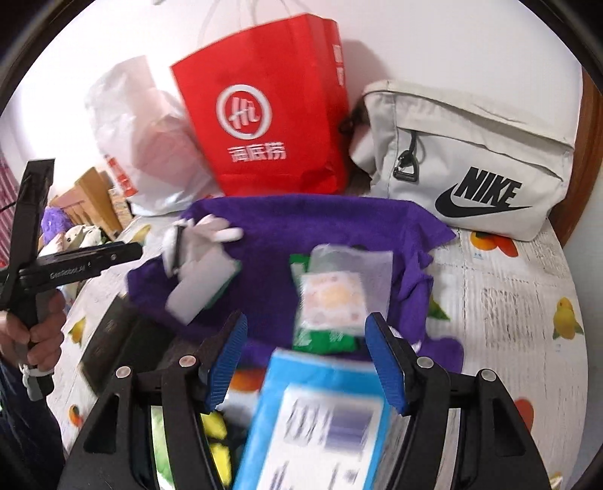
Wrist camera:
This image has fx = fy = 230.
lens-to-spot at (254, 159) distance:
12.6 in
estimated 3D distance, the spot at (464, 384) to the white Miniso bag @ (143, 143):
18.0 in
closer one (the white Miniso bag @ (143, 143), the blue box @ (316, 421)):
the blue box
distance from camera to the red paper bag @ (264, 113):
10.1 in
